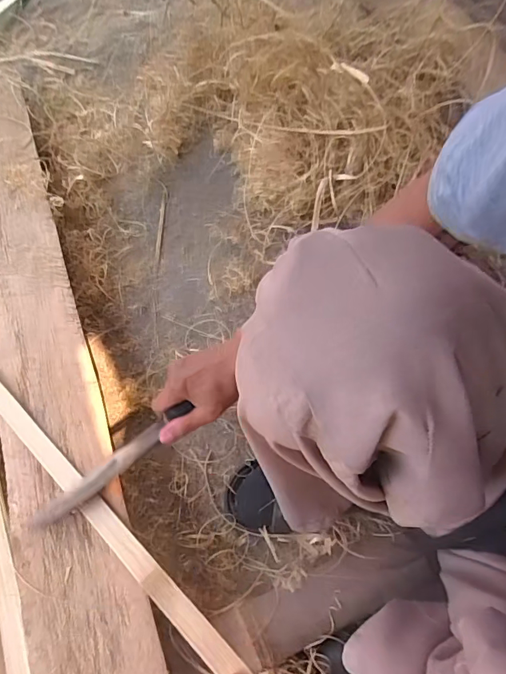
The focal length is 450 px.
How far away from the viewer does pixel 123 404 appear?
630 millimetres

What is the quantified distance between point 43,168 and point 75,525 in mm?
574

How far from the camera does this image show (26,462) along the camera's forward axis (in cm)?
47.1

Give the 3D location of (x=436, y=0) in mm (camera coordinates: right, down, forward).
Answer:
(282, -526, 872)

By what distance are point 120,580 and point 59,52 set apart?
1.125 meters

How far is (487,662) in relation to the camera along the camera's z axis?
0.584ft

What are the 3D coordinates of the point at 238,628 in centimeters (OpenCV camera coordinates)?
(-1.6, 32.0, 44.8)

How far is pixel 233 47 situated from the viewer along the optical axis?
2.814ft

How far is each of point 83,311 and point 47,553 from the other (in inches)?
15.61

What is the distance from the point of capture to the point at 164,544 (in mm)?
529

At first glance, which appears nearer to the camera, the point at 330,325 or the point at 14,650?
the point at 330,325

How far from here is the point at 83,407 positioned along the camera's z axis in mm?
528

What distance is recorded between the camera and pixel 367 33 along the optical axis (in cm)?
88.2

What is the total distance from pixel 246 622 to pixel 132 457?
0.725ft

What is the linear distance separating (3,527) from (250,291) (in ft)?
1.655

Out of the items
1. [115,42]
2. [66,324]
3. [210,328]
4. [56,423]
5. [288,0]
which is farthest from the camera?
[115,42]

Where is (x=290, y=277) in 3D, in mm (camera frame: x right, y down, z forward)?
(14, -24, 208)

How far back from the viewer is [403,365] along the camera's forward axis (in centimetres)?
17.7

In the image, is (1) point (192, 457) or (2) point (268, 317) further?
(1) point (192, 457)

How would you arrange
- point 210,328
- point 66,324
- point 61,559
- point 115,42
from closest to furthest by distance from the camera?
point 61,559, point 66,324, point 210,328, point 115,42

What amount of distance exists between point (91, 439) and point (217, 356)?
0.181 metres

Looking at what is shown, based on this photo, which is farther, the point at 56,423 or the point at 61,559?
the point at 56,423

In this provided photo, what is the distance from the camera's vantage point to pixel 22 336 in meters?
0.577
